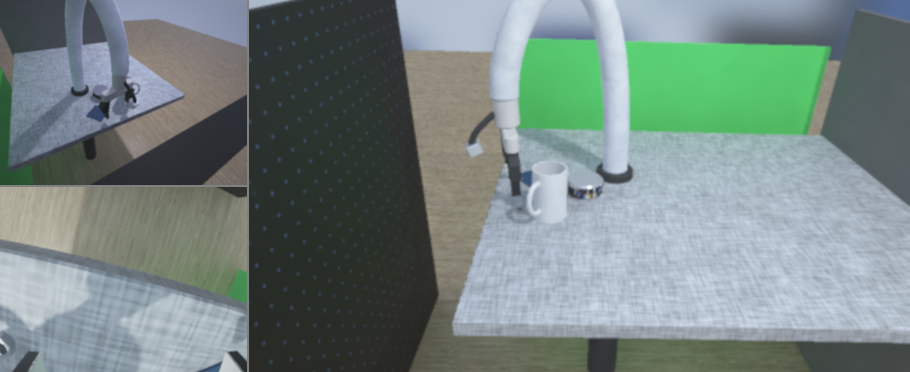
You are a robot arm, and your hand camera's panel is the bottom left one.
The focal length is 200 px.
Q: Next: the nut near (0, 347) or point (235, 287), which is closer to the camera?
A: the nut near (0, 347)
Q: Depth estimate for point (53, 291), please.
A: 11.0 cm
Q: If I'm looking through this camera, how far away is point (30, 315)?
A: 11.4 cm
